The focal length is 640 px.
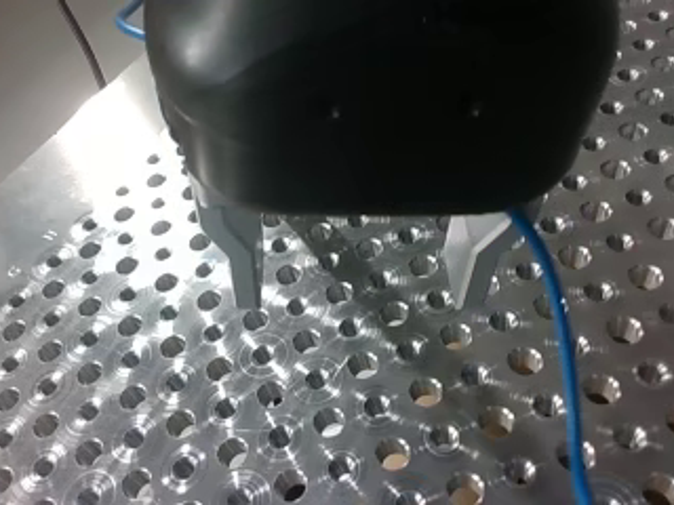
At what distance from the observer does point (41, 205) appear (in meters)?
0.266

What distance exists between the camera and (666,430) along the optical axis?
16.1cm

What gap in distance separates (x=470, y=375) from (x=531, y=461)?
0.093 ft

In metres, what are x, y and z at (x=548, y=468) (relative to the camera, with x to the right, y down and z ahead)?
(0.052, 0.054, 0.160)

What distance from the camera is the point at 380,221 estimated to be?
222mm

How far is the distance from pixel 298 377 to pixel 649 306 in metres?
0.101

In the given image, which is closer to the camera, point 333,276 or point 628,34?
point 333,276

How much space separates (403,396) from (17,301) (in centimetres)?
14.8

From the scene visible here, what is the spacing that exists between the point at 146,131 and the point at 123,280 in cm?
8.6

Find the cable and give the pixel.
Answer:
(563, 348)

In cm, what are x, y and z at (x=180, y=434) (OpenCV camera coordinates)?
(-4.6, 5.4, 18.5)

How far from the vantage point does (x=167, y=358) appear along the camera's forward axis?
0.203 meters

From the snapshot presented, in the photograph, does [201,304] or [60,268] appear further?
[60,268]

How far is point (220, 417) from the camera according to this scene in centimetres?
18.6

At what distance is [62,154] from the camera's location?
0.285 metres

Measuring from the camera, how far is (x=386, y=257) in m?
0.212

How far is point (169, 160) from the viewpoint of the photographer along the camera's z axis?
0.268 meters

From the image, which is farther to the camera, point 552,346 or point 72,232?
point 72,232
